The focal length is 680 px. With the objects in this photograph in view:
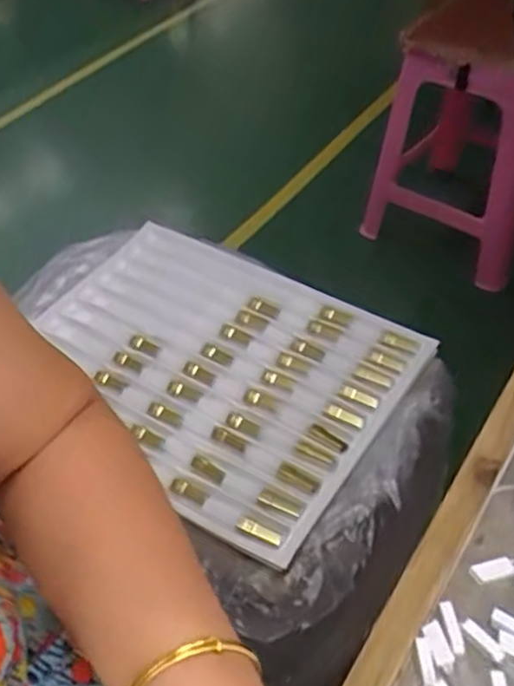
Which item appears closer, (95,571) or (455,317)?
(95,571)

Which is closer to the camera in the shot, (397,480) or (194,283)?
(397,480)

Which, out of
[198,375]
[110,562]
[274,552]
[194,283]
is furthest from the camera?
[194,283]

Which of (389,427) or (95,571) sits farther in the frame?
(389,427)

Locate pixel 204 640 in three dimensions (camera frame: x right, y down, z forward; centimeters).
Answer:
(-2.1, 11.9, 27.3)

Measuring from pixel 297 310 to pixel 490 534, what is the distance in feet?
1.463

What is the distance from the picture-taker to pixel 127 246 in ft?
2.982

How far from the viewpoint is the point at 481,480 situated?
39.9 cm

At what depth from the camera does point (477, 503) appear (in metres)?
0.390

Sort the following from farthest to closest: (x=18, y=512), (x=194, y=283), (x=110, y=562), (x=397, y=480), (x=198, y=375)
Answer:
(x=194, y=283) → (x=198, y=375) → (x=397, y=480) → (x=18, y=512) → (x=110, y=562)

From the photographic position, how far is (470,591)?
0.376 m

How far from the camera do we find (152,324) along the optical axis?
793 mm

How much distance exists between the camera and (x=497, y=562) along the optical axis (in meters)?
0.382

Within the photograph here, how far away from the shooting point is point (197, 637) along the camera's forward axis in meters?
0.274

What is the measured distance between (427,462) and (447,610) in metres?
0.331

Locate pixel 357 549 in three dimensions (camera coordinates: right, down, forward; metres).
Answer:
(0.088, 0.181, 0.603)

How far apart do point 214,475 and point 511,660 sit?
34.0cm

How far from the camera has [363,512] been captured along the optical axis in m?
0.620

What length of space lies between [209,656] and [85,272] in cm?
69.5

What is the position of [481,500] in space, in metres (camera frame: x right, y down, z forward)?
(0.127, 0.089, 0.392)

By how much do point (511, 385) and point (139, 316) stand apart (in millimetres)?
473

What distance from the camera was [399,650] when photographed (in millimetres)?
344

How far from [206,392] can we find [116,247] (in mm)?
302
